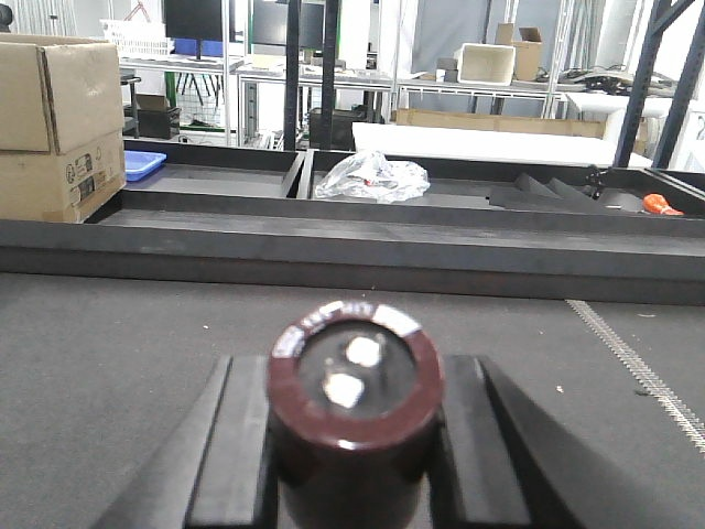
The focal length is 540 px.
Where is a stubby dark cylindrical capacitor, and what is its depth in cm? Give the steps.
Position in the image: (356, 380)
Opposite edges: (272, 414), (437, 414)
Span in the image = 437 - 272 = 165 px
Physical span ≈ 2.7 cm
Distance from the camera = focal length · physical span / span in the image = 540 · 2.7 / 165 = 8.8 cm
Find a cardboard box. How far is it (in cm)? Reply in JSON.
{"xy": [62, 157], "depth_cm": 73.0}
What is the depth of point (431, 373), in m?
0.092
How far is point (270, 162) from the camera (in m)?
1.644
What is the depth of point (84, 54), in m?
0.770
